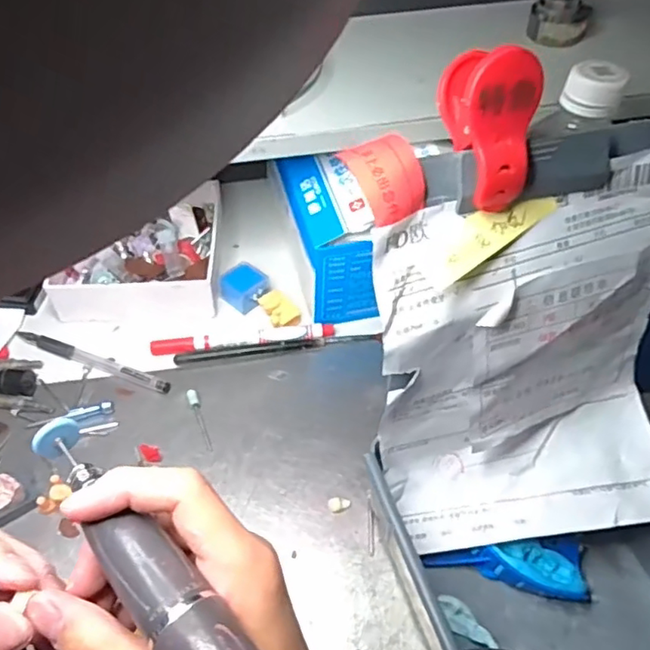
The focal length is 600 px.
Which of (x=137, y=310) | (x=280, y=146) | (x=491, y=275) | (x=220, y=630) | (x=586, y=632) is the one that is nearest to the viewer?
(x=220, y=630)

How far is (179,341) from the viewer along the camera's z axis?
439 millimetres

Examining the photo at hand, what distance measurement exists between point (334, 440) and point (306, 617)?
0.111 m

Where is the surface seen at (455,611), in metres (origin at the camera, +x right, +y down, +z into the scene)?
(0.068, 0.155, 0.317)

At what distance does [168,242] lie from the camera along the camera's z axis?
47.4 cm

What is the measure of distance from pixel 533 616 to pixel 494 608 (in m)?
0.021

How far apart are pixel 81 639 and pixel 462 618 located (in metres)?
0.206

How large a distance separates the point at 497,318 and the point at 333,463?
0.156m

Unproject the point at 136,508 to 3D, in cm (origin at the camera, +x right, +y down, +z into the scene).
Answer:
(-6.7, 6.5, 19.9)

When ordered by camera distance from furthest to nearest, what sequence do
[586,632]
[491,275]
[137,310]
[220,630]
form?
[137,310], [586,632], [491,275], [220,630]

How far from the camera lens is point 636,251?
0.289 metres

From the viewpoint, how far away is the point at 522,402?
0.321m

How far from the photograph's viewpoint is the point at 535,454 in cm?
34.1

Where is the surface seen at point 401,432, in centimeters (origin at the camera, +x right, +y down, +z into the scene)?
(3.9, 6.0, 32.5)

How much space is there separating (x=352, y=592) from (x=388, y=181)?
22.3cm

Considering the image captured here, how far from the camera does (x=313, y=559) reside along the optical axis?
13.37 inches

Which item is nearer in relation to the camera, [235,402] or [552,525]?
[552,525]

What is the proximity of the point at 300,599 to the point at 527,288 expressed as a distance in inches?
8.03

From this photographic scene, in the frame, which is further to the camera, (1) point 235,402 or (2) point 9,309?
(2) point 9,309

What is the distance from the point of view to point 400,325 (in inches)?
10.55

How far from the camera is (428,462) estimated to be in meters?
0.346

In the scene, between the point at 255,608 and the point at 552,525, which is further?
the point at 552,525

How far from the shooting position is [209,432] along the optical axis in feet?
1.289
